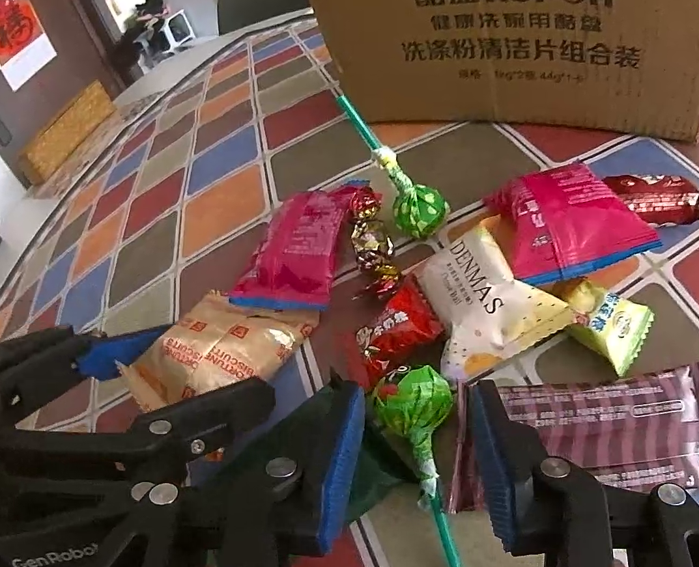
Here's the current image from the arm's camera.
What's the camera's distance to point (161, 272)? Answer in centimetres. The z-distance from the camera to point (161, 272) is 25.3cm.
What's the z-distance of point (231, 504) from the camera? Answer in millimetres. The z-distance from the camera to point (231, 504) is 68mm.
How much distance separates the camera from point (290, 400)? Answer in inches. Along the camera's viewing axis, point (290, 400) is 6.3in out.
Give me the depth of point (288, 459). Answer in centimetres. In camera coordinates, point (288, 459) has a depth of 8.1cm.
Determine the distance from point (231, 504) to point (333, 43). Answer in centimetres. The vector from point (231, 504) to point (333, 43) has a length of 24.2cm.
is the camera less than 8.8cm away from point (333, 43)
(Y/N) N
